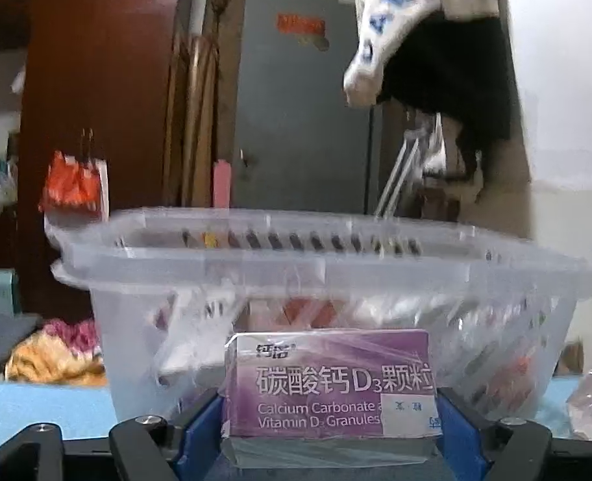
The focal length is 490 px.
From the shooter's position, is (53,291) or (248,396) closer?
(248,396)

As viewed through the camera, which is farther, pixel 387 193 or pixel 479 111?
pixel 387 193

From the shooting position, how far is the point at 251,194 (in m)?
2.685

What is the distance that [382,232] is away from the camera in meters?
0.390

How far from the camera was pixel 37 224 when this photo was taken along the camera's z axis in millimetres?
2221

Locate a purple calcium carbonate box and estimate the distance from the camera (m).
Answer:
(330,392), 0.131 m

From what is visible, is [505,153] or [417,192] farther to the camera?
[417,192]

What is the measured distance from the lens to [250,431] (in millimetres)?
123

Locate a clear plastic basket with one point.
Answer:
(330, 275)

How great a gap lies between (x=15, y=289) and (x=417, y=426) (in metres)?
2.507

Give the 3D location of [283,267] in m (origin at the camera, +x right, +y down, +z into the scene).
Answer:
(-0.005, 0.011, 0.194)

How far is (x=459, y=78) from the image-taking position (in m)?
1.204

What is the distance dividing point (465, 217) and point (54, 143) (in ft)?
6.377

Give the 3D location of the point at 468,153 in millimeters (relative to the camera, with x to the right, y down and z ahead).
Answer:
(483, -253, 1292)

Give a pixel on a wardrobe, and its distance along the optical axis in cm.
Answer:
(96, 87), 219.4 cm

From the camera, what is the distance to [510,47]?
1.258m

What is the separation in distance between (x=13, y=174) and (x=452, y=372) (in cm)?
274.0

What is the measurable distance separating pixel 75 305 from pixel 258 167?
1231 mm

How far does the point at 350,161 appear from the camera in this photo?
2.770 meters

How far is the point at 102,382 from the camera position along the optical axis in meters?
0.934
